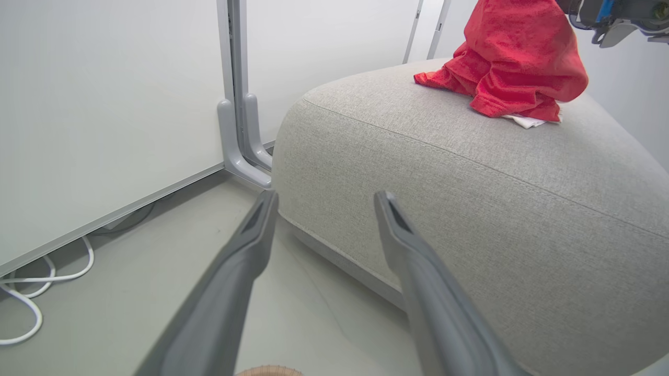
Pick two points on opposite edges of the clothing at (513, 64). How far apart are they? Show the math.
Real size: about 16.0 cm
Opposite edges: (466, 24), (557, 102)
Apparent size = sqrt((557 - 466)^2 + (102 - 24)^2) = 120 px
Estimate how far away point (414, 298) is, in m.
0.06
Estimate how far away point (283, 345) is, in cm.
41.1
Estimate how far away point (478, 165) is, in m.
0.28
